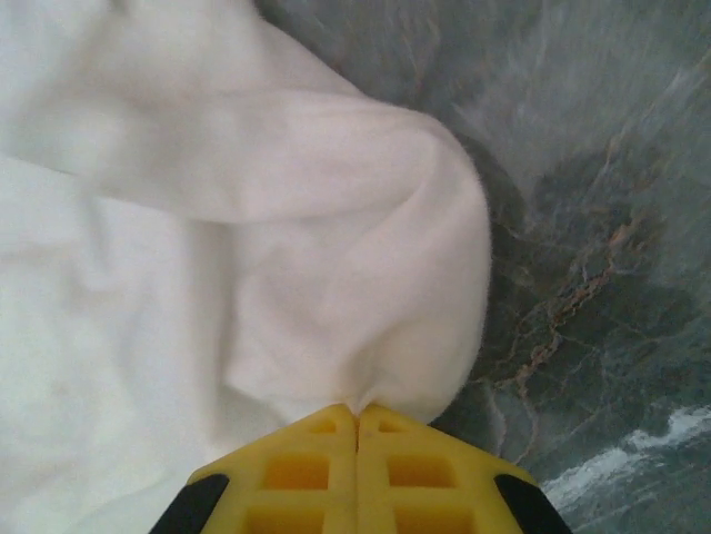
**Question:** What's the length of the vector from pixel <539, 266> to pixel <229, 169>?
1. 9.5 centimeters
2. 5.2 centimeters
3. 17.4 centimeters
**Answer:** 1

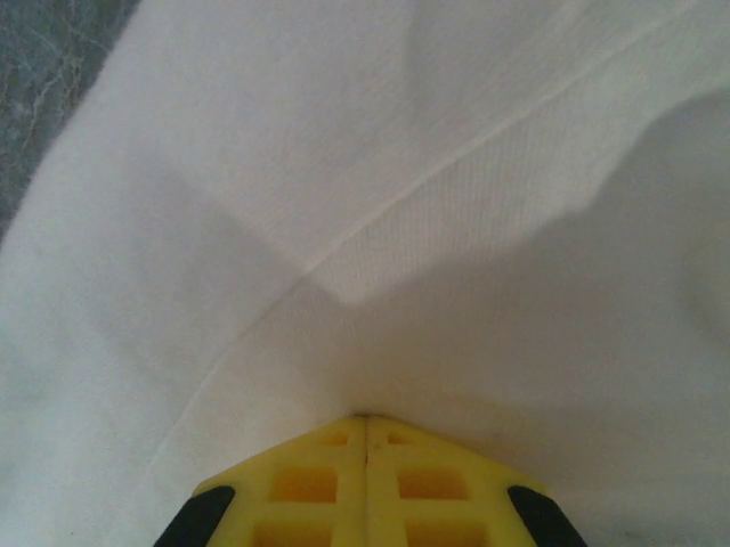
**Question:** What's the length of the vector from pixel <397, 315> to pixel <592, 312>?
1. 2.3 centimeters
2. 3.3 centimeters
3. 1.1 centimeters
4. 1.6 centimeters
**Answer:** 2

